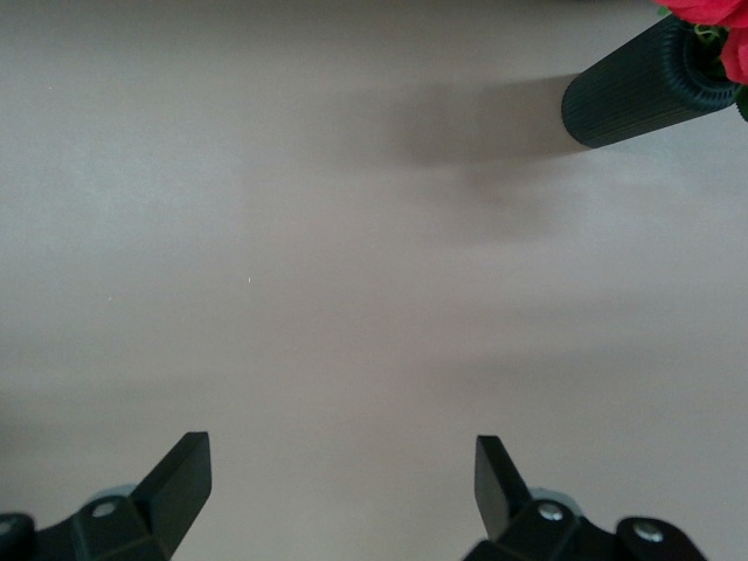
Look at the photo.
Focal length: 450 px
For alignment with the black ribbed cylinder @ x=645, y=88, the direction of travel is right.
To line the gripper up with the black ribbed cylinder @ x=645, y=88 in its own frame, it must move 8.3 inches up.
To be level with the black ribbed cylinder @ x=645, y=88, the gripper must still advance 10.9 inches.
